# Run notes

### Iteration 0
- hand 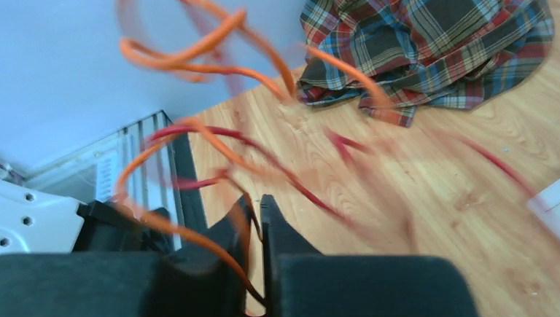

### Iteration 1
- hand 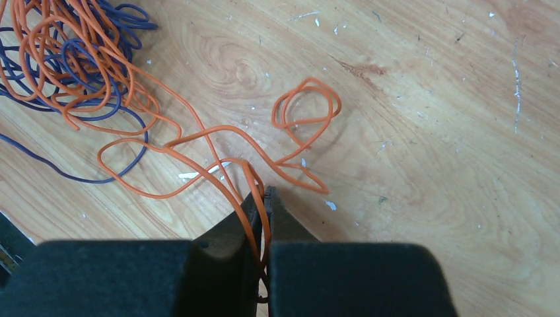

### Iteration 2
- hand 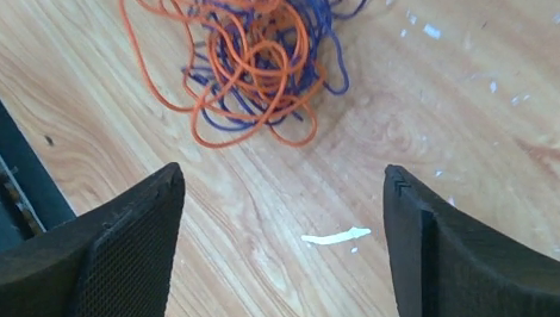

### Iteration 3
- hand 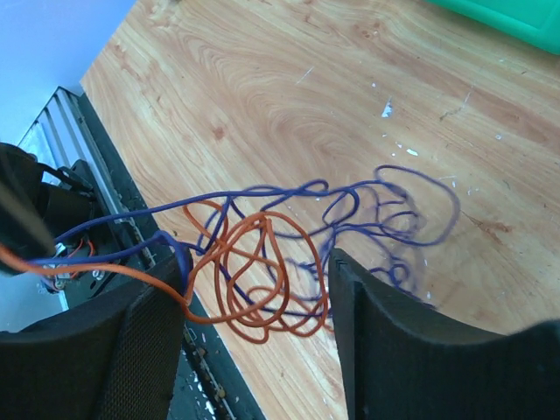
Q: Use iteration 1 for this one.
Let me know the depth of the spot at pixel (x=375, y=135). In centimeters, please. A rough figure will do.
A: About 14 centimetres.
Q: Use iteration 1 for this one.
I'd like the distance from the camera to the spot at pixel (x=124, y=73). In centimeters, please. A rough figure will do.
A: About 15 centimetres.
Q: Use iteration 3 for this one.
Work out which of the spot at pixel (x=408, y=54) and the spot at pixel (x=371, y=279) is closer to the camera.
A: The spot at pixel (x=371, y=279).
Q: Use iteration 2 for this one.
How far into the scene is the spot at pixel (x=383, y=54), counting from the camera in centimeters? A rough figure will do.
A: About 24 centimetres.
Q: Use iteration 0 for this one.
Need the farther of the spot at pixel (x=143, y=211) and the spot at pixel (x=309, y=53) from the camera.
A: The spot at pixel (x=309, y=53).
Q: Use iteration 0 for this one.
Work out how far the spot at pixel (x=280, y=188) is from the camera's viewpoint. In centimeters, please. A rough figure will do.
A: About 41 centimetres.
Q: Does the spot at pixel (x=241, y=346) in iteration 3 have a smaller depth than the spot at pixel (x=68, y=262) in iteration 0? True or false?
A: False.
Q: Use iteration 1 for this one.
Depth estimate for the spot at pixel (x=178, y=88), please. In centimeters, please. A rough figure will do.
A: About 16 centimetres.
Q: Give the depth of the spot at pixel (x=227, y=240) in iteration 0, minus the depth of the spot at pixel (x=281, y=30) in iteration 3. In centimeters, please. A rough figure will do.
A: -29 centimetres.
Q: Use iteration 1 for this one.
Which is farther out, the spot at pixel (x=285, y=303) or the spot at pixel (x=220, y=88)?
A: The spot at pixel (x=220, y=88).
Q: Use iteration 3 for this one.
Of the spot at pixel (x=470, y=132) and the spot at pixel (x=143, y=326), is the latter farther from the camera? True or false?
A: False.
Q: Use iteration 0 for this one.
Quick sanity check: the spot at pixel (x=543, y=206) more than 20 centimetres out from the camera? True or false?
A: True.
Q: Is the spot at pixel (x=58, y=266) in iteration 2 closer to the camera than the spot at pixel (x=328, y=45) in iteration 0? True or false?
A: True.
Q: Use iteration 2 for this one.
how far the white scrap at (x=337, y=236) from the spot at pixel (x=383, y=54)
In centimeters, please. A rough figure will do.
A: About 9 centimetres.
